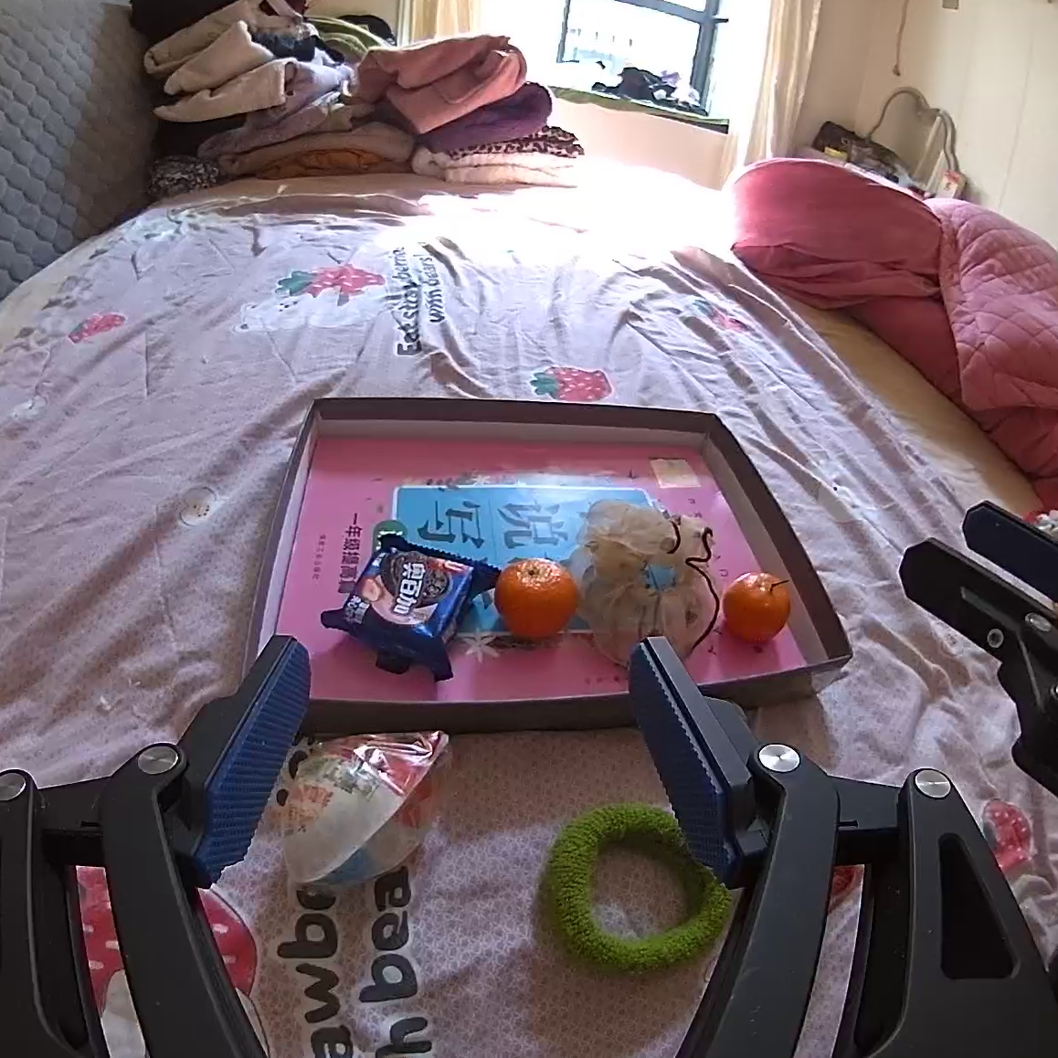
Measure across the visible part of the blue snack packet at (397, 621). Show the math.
True size ~ 6.4 cm
Edges: (377, 664), (432, 548)
Size in pixels = sqrt((432 - 377)**2 + (664 - 548)**2) = 128 px
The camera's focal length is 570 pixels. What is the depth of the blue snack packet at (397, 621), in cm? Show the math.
Distance = focal length * true size / size in pixels = 570 * 6.4 / 128 = 28.5 cm
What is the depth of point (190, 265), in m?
0.585
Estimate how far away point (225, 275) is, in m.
0.567
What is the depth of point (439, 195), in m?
0.807
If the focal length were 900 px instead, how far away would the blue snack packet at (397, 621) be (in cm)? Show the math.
Distance = focal length * true size / size in pixels = 900 * 6.4 / 128 = 45.0 cm
